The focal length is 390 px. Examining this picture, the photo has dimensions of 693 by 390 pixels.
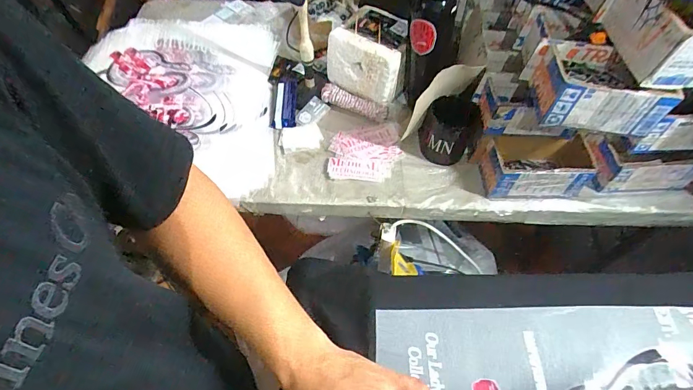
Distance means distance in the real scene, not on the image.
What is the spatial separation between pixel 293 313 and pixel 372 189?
36.0 centimetres

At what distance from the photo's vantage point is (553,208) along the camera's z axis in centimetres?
69.1

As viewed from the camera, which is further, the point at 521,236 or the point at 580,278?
the point at 521,236

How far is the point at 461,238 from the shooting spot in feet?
2.858

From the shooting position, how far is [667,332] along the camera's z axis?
42.4cm

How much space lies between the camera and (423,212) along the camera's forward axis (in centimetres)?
68.2

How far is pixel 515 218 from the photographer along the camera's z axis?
26.97 inches

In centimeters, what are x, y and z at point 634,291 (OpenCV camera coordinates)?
(32.6, 11.0, 44.7)

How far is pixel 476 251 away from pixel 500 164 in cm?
26.8

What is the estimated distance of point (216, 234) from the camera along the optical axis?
0.345 metres

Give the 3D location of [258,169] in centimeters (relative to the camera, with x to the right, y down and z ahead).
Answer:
(-15.7, -4.5, 70.2)

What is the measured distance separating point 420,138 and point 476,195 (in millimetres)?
143

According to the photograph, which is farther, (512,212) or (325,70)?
(325,70)

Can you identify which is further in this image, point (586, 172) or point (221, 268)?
point (586, 172)

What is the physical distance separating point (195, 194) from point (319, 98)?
49.3cm

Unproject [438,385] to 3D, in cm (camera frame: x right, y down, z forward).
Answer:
(9.0, 18.8, 38.8)

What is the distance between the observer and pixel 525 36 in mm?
638

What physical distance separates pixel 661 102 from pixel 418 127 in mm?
347

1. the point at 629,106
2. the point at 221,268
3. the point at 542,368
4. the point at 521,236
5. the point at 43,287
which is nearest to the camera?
the point at 43,287

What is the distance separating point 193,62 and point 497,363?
81.7cm

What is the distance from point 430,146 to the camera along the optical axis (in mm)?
710

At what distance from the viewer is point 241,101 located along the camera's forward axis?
803 mm

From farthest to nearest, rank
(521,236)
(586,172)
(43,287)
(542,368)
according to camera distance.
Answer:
(521,236), (586,172), (542,368), (43,287)
